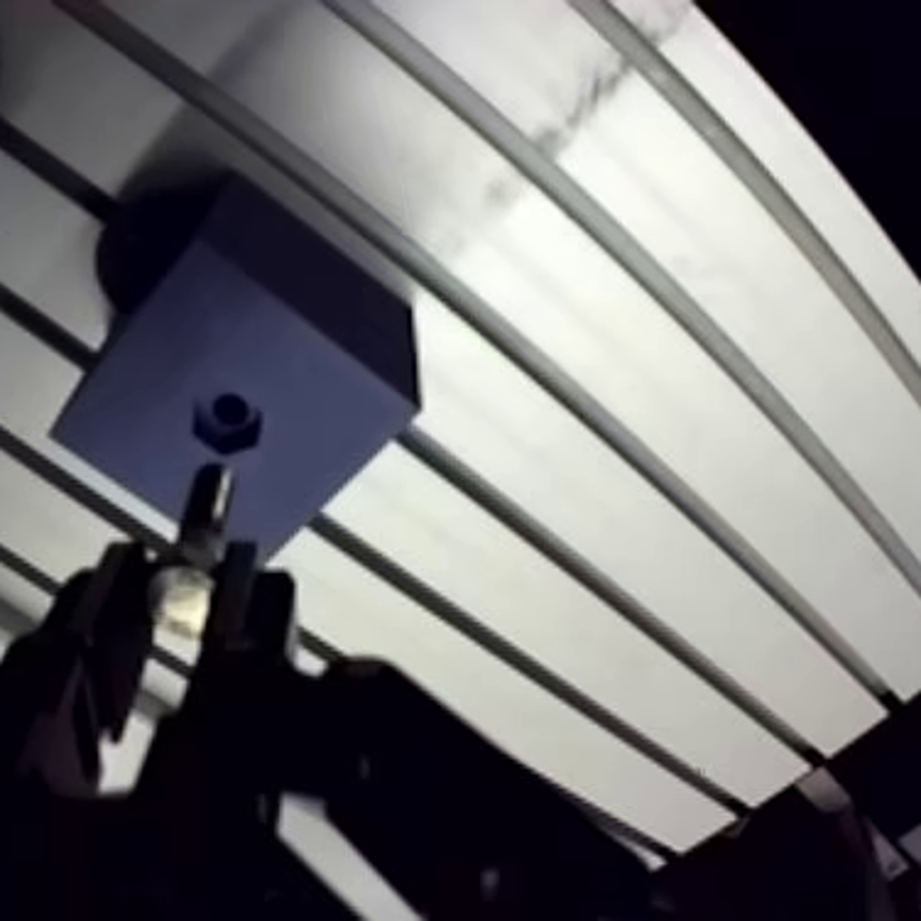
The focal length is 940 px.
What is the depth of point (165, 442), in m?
0.255
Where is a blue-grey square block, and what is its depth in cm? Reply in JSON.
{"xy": [268, 324], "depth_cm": 23.6}
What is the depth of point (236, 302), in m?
0.233
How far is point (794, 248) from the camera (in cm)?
28.7
